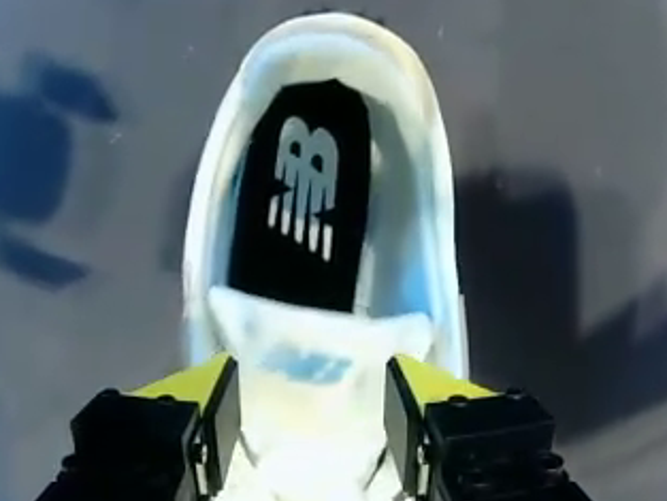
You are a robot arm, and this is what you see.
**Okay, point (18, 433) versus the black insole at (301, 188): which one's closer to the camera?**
The black insole at (301, 188).

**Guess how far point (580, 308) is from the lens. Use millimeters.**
234 millimetres.

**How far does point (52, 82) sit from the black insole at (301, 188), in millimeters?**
172 millimetres.

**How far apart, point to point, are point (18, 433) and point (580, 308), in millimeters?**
384 millimetres.

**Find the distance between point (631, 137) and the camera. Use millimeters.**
219 millimetres.

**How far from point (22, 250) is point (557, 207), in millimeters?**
314 millimetres.

